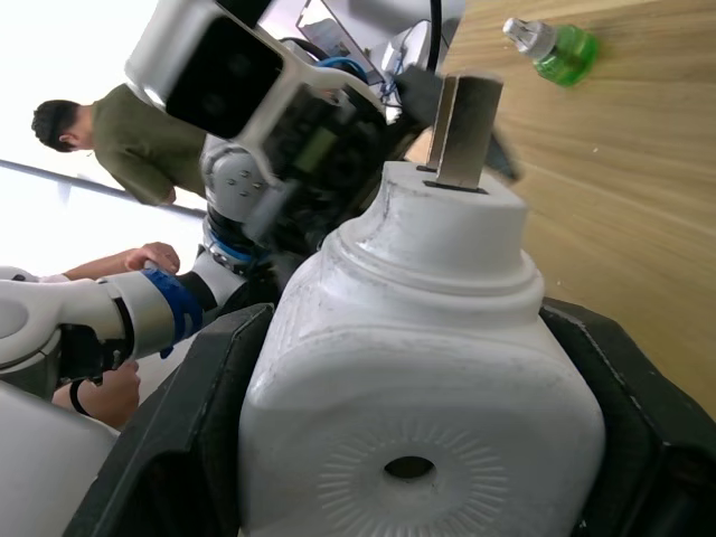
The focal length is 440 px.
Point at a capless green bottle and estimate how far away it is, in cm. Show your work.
Location: (561, 50)
Endpoints: (503, 27), (591, 66)
Apparent size = sqrt((591 - 503)^2 + (66 - 27)^2) = 96 px
Real size ≈ 7.8 cm
Depth = focal length * real size / apparent size = 440 * 7.8 / 96 = 35.8 cm
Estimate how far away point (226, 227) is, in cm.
31.6
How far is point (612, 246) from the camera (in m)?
0.286
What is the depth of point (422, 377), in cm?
6.1
